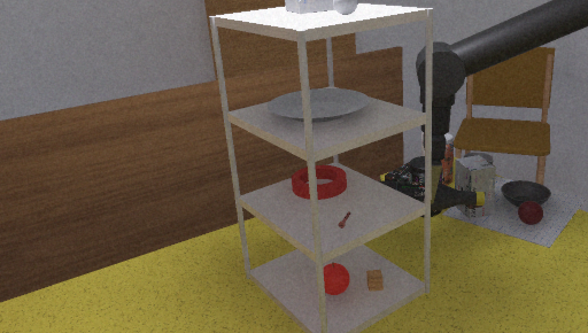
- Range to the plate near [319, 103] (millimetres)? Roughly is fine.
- I'd estimate 945 mm.
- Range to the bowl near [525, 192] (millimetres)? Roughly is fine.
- I'd estimate 1300 mm.
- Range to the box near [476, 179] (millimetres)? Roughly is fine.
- I'd estimate 1184 mm.
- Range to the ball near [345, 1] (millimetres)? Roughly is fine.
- I'd estimate 753 mm.
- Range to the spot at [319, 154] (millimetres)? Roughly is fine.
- I'd estimate 747 mm.
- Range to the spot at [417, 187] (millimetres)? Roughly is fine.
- I'd estimate 1082 mm.
